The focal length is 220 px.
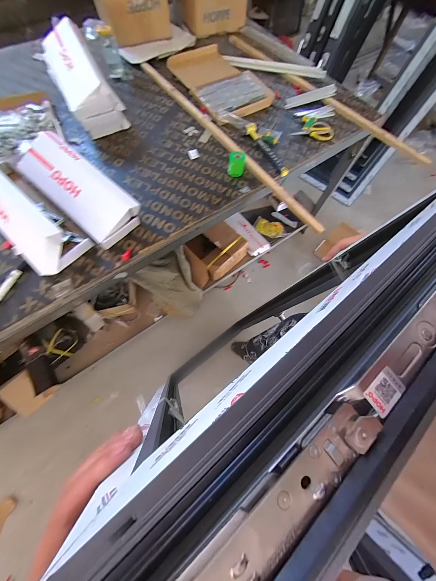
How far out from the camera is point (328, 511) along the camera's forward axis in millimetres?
89

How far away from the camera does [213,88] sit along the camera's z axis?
888 millimetres

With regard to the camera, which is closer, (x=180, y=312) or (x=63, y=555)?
(x=63, y=555)

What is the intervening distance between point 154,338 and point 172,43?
1569mm

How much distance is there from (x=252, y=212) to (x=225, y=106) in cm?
74.3

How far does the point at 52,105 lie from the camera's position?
2.858ft

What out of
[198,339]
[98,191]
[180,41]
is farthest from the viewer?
[198,339]

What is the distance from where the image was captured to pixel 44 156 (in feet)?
2.275

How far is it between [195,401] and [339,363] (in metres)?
1.362

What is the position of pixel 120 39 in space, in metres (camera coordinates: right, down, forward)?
(-0.494, -1.278, 1.144)

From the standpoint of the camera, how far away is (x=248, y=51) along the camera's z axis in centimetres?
104.5

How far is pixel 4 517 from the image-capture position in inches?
41.02

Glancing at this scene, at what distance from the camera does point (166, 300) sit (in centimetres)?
128.3

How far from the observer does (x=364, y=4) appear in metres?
1.306

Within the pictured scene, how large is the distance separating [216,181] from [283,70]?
2.344 ft

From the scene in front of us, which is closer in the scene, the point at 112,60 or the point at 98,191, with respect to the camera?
the point at 98,191

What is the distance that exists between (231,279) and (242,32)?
1.265 meters

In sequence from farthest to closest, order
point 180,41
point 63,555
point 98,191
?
1. point 180,41
2. point 98,191
3. point 63,555

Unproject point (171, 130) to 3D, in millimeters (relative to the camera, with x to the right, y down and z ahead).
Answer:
(-179, -610, 858)

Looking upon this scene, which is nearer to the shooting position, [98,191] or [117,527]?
[117,527]

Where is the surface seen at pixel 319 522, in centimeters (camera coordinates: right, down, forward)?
(4.0, 9.1, 8.8)

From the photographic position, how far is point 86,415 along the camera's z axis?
122.6 centimetres

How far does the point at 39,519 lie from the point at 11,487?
213 mm
